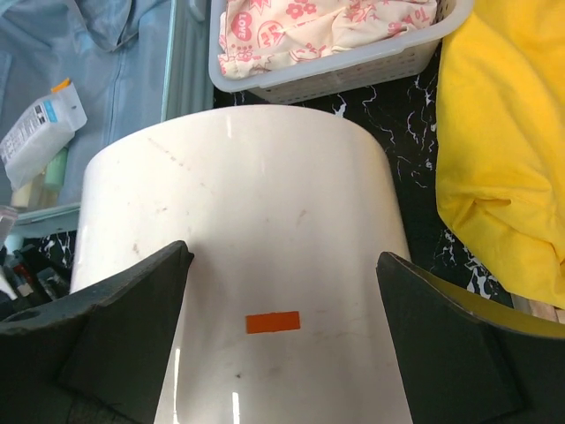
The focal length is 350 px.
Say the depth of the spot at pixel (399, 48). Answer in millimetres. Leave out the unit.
302
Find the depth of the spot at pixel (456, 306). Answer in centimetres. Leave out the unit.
8.5
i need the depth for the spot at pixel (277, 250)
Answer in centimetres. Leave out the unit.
14.2
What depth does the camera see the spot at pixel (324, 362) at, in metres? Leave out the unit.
0.134
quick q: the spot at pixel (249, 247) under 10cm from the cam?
No.
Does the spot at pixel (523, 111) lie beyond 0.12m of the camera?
Yes.
